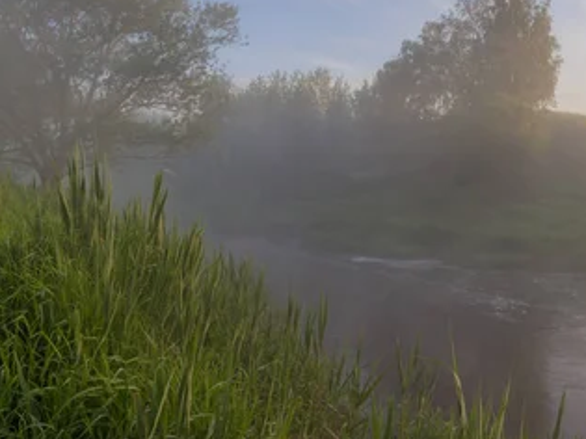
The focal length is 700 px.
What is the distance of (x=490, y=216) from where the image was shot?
3446cm

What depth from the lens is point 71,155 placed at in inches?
194

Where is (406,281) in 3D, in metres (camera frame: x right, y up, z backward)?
(3.89, -2.16, -24.42)

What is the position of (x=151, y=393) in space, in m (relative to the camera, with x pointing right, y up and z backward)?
(-0.68, -0.84, -3.31)

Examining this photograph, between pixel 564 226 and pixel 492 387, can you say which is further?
pixel 564 226

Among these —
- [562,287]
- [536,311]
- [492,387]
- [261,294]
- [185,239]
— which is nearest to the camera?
[185,239]

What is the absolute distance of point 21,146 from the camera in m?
27.5

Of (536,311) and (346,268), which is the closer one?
(536,311)

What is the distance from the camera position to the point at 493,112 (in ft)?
121

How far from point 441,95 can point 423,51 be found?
3.04 m

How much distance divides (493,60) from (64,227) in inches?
1501

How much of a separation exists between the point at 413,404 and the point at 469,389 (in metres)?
3.85

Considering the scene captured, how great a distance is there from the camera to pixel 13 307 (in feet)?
13.4

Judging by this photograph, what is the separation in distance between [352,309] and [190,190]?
3411 centimetres

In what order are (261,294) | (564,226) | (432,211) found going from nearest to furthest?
(261,294) → (564,226) → (432,211)

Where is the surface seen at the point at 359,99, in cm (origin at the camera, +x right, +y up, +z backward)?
(506, 917, -5404)

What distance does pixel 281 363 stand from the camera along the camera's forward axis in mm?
5228

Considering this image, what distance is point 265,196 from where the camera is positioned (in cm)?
4919

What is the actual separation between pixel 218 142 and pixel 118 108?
5.28 m

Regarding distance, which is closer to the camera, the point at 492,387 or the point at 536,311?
the point at 492,387

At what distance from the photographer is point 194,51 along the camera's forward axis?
28202 mm

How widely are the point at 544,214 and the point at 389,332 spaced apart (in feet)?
65.6

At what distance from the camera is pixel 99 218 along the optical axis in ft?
15.1
